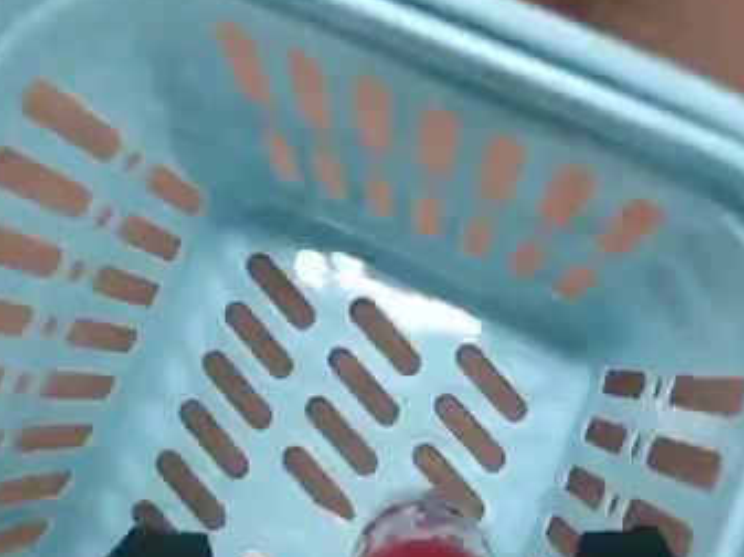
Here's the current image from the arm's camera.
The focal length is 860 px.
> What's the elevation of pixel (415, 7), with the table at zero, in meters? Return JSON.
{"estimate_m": 0.179}
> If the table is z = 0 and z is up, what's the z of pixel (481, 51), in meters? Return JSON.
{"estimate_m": 0.181}
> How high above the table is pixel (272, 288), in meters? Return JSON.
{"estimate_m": 0.000}
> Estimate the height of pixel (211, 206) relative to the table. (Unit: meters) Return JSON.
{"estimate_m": 0.016}
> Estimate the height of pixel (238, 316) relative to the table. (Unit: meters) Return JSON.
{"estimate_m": 0.000}
